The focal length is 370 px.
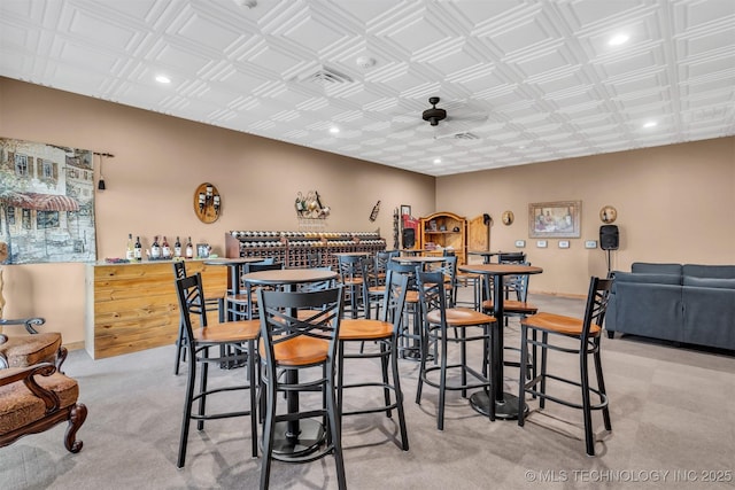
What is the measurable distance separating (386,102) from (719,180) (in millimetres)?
6186

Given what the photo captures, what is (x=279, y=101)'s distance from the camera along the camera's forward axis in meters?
4.61

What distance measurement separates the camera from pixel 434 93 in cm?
434

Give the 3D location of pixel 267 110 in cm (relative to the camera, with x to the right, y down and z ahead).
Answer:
(-134, -180, 493)

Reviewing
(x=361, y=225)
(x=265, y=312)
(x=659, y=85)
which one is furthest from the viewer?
(x=361, y=225)

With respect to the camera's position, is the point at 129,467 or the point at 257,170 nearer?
the point at 129,467

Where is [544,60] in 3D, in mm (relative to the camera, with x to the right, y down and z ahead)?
(1697, -1769, 3527)

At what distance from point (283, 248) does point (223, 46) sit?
131 inches

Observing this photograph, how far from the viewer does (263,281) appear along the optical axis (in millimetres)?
2311

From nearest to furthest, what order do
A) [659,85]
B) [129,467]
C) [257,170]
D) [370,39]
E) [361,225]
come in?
1. [129,467]
2. [370,39]
3. [659,85]
4. [257,170]
5. [361,225]

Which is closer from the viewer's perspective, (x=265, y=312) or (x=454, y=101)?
(x=265, y=312)

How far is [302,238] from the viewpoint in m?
6.45

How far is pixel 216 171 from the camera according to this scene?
18.7 feet

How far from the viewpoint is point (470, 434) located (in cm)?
243

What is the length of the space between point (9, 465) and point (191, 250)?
339cm

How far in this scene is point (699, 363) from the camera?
148 inches

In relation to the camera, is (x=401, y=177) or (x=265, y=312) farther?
(x=401, y=177)

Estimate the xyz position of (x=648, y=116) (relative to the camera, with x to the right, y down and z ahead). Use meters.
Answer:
(3.96, -1.82, 5.20)

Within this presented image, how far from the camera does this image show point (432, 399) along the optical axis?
115 inches

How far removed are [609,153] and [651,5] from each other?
5.62 meters

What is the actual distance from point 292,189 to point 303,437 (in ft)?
16.7

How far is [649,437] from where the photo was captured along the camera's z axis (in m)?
2.37

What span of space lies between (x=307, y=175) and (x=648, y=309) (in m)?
5.62
